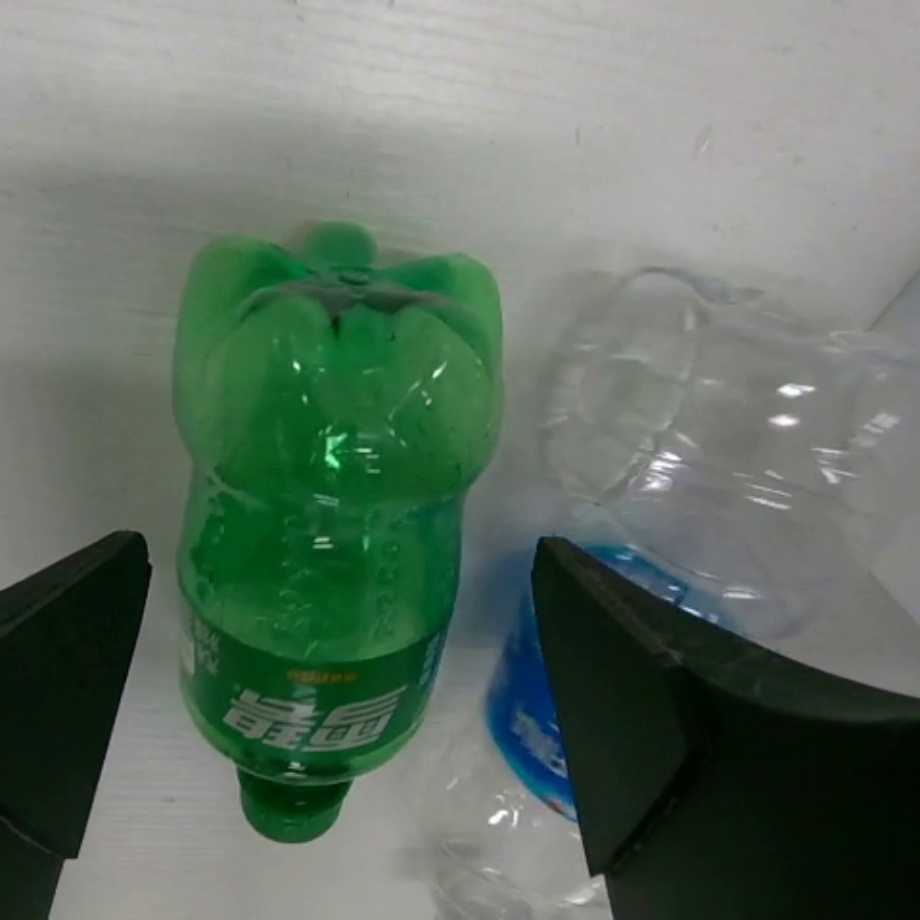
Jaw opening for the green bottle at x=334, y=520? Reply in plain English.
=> I'd estimate 5.4 centimetres.
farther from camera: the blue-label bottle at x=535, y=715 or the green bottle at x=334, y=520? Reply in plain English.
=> The farther one is the blue-label bottle.
